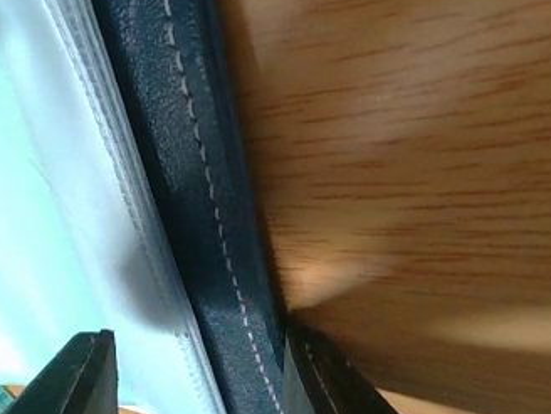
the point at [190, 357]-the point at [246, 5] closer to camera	point at [246, 5]
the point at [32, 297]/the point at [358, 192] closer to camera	point at [358, 192]
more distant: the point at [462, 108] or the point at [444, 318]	point at [444, 318]
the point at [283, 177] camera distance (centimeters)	7.6
